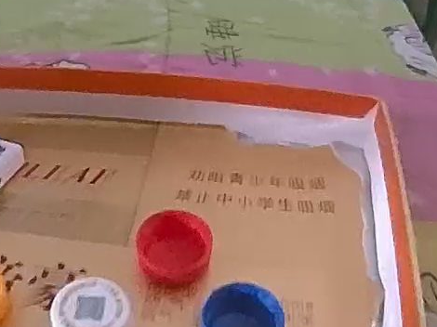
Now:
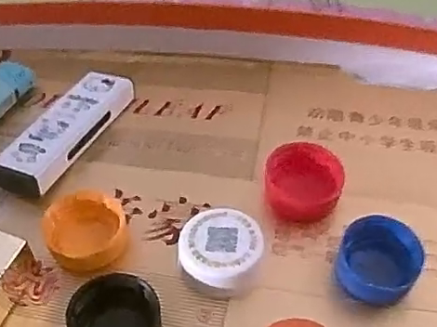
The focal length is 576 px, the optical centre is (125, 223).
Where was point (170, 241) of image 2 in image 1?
[47, 306]
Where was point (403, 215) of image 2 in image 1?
[269, 280]
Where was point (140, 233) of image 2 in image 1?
[20, 299]
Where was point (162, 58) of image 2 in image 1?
[54, 119]
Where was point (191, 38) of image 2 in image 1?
[81, 101]
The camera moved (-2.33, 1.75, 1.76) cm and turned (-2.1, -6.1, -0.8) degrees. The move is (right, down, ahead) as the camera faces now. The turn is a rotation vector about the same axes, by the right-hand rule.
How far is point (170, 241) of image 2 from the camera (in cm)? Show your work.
Match in image 1: (47, 306)
Lens distortion: small
With the camera's turn undone = (47, 306) rotated by (2.1, 6.1, 0.8) degrees = (108, 283)
Parallax in x = 108 - 170 = -62 px
Pixels from centre = 108 - 125 = -17 px
Depth = (focal length × move right - pixels from centre × move ahead) / parallax = (576 × (-2.33) - (-17) × 1.76) / (-62) = (-1342.08 - (-29.92)) / (-62) = -1312.16 / (-62) = 21.2 cm
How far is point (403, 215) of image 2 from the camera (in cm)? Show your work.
Match in image 1: (269, 280)
Lens distortion: too large to triangulate
Depth by eye ≈ 19.9 cm
